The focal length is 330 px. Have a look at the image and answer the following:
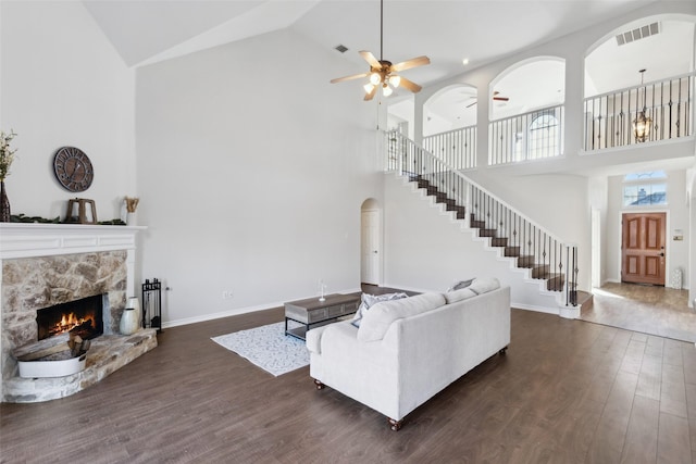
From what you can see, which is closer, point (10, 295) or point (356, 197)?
point (10, 295)

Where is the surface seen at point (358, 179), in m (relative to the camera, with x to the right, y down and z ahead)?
(0.25, -1.28, 8.06)

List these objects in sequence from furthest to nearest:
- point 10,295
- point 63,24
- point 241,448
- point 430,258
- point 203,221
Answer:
1. point 430,258
2. point 203,221
3. point 63,24
4. point 10,295
5. point 241,448

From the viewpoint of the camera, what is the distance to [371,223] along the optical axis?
8.94 m

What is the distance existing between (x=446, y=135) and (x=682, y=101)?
563 cm

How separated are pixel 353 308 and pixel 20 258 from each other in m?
3.74

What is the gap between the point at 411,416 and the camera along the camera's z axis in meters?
2.69

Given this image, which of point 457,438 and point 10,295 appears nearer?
point 457,438

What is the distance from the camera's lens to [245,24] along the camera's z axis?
14.8ft

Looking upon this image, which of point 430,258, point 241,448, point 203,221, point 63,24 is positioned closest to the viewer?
point 241,448

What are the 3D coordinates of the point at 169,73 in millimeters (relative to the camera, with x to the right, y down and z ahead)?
(-2660, -2361, 4895)

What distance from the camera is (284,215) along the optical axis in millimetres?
6492

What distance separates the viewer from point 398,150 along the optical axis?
889cm

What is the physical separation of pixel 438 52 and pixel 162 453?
8.23 metres

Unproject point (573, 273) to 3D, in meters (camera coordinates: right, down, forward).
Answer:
(4.01, 0.73, 5.84)

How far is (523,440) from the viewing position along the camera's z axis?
2379 millimetres

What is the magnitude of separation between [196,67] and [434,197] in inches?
212

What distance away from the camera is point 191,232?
5.21 m

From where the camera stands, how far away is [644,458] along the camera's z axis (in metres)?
2.20

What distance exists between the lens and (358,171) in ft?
26.4

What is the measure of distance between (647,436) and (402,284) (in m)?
5.96

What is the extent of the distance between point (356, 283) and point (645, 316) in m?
5.53

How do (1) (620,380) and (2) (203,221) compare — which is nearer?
(1) (620,380)
